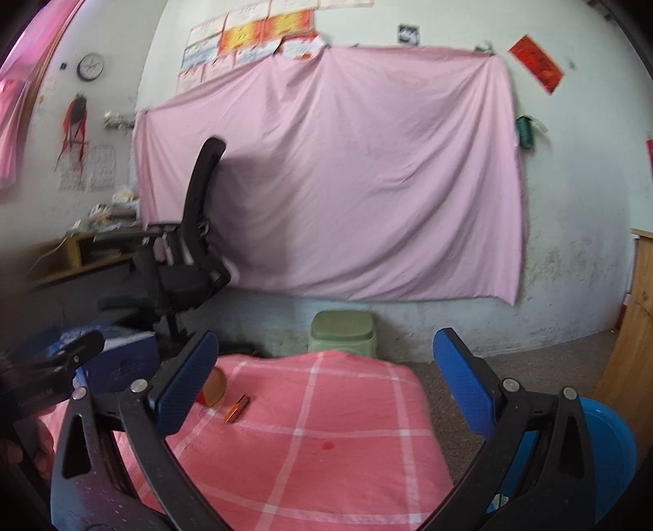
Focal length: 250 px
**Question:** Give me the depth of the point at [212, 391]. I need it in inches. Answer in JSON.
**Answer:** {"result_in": 9.5}

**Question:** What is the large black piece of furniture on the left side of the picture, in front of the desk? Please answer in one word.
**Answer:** Chair

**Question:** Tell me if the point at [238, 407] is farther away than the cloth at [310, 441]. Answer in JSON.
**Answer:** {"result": true}

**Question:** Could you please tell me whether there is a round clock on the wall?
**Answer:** Yes, there is.

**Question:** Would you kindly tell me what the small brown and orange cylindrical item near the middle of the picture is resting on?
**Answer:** The pink checked fabric

